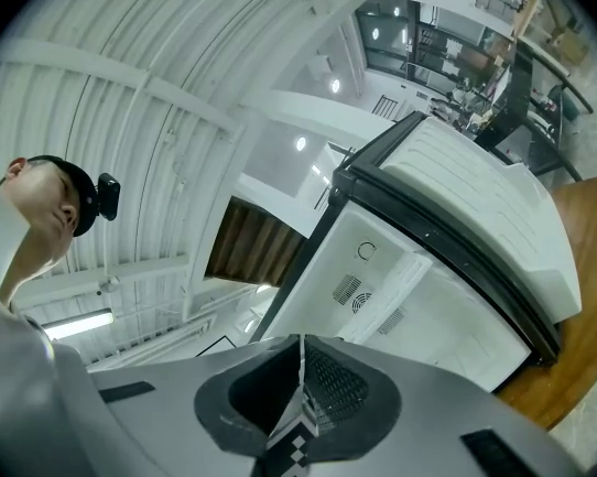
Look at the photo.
1. Estimate depth: the spot at pixel [197, 329]. In centimeters, please.
around 233 centimeters
2. What distance separates the spot at pixel [412, 192] from the camera? In centimeters, please.
around 15 centimeters
3. If you measured straight from the spot at pixel [318, 175] to the spot at pixel [210, 197] with a ruler, what would you get? In centimeters, please.
around 441 centimeters
4. Compute the depth of the spot at pixel [160, 182] in camera coordinates. In centimeters, please.
around 125 centimeters
5. Give the depth of the spot at pixel [434, 312] relative to the camera. In centimeters, please.
around 32 centimeters
